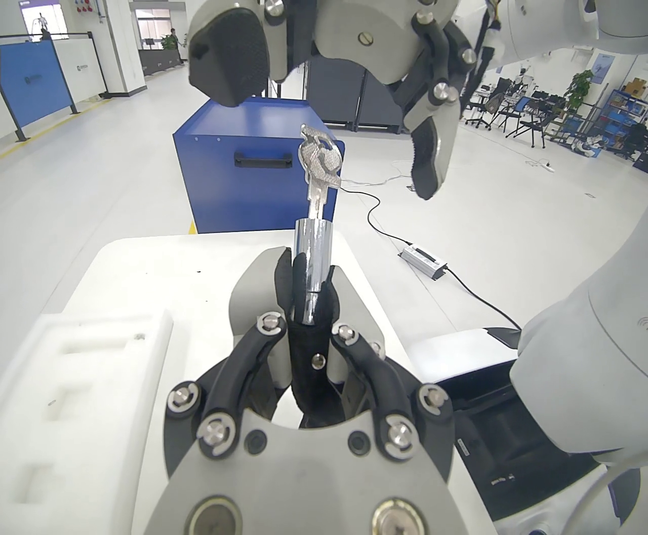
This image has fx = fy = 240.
What depth does the camera see the lock near 313,254 at? Answer in a sentence.
Answer:
Judging by eye, the lock near 313,254 is 0.11 meters from the camera.
Can you tell how far the key near 321,161 is from the camera? Answer in a sentence.
Answer:
The camera is separated from the key near 321,161 by 0.12 meters.
Am I right that the point at 73,70 is closer to the camera than the point at 548,208, or not? Answer yes or no.
Answer:
no
i need the depth for the point at 450,414
Answer in a sentence.
Answer:
In camera coordinates, the point at 450,414 has a depth of 0.07 meters.
